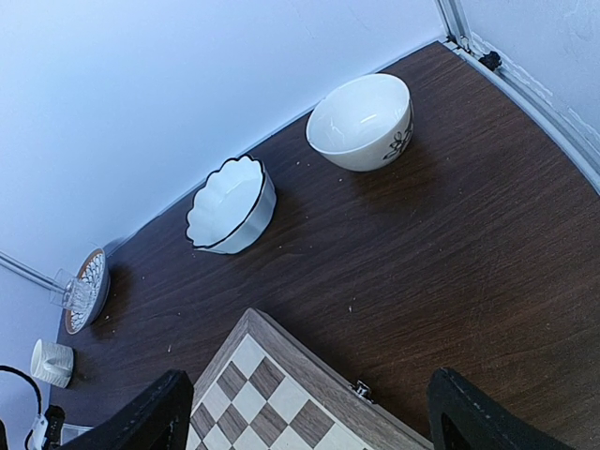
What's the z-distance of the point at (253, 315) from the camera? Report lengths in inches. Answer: 11.9 inches
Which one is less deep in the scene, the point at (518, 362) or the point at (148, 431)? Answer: the point at (148, 431)
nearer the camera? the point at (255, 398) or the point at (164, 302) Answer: the point at (255, 398)
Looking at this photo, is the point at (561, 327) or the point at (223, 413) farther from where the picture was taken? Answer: the point at (223, 413)
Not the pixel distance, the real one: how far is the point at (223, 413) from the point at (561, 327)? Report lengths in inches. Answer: 11.7 inches
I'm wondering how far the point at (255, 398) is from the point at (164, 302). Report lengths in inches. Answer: 10.0 inches
